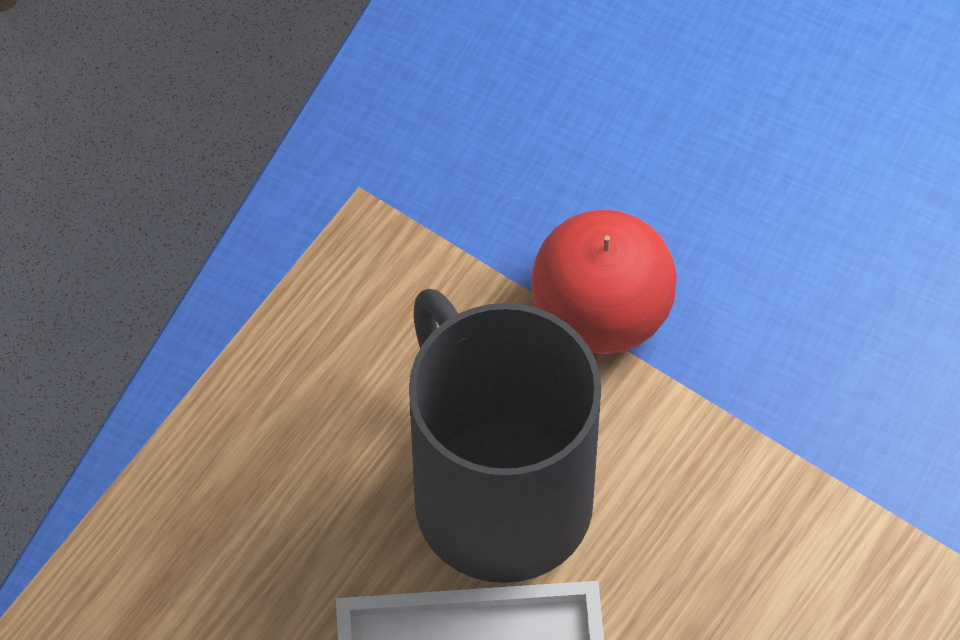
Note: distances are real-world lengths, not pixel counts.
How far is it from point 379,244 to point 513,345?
141 millimetres

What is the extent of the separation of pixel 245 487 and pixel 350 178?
0.558 ft

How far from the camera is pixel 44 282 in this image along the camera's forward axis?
2377 mm

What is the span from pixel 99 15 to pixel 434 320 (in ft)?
3.795

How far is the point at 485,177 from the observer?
150.2 centimetres

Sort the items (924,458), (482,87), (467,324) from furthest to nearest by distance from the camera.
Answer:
1. (482,87)
2. (924,458)
3. (467,324)

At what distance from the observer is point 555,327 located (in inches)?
52.66

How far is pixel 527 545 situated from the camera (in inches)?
53.88

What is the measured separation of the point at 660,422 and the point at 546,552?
0.096 metres

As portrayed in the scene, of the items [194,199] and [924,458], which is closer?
[924,458]

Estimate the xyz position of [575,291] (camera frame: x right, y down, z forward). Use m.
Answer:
(0.043, -0.013, 1.410)

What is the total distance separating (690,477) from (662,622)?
0.240 ft

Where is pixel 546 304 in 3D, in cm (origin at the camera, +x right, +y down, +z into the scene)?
(3.0, -0.7, 142.2)

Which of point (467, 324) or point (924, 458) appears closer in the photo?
point (467, 324)

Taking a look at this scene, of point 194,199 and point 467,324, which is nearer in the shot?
point 467,324

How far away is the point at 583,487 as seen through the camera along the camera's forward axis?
4.451 feet

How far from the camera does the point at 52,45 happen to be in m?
2.478

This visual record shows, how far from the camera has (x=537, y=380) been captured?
54.76 inches

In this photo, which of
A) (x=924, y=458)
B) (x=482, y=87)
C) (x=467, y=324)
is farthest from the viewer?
(x=482, y=87)

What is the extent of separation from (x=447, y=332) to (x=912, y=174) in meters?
0.287

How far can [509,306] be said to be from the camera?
1338 mm

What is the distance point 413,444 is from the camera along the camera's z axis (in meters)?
1.346

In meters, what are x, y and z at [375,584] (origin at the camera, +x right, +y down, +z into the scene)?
(-0.047, 0.119, 1.402)
